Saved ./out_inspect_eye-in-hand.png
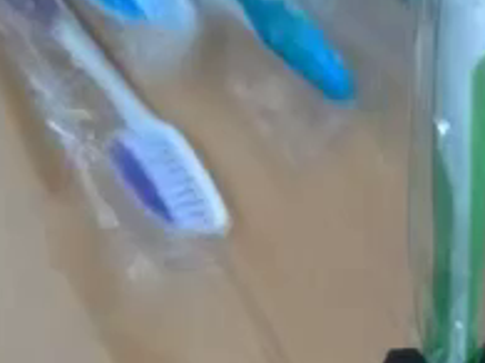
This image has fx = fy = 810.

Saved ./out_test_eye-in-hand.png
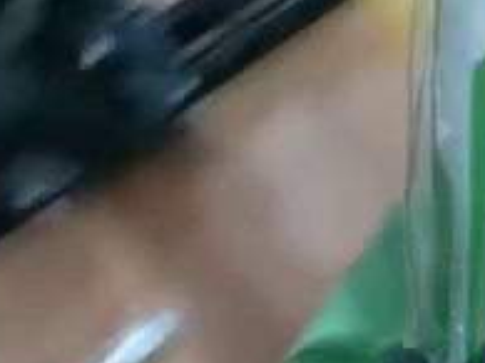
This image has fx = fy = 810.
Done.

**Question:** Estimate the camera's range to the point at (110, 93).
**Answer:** Looks like 19.2 inches.

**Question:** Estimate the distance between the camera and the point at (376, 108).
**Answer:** Estimated at 17.6 inches.

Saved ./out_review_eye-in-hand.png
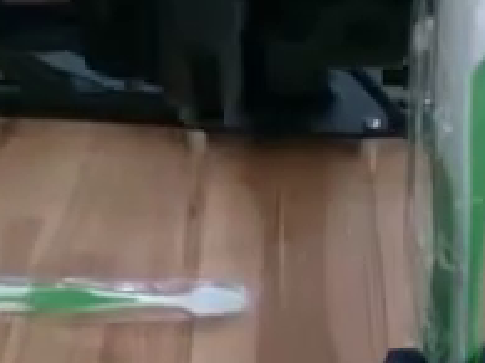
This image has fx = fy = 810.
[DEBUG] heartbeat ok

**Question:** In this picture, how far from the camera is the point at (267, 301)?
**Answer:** Somewhere near 16.5 inches.

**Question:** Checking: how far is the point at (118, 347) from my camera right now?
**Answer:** About 15.8 inches.

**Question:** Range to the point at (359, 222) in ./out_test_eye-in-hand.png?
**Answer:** About 16.0 inches.

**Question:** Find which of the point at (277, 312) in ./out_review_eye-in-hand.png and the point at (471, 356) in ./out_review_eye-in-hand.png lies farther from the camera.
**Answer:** The point at (277, 312) in ./out_review_eye-in-hand.png lies farther out.

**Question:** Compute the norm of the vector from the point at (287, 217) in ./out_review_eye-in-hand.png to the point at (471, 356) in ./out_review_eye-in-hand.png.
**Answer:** They're about 14.5 inches apart.

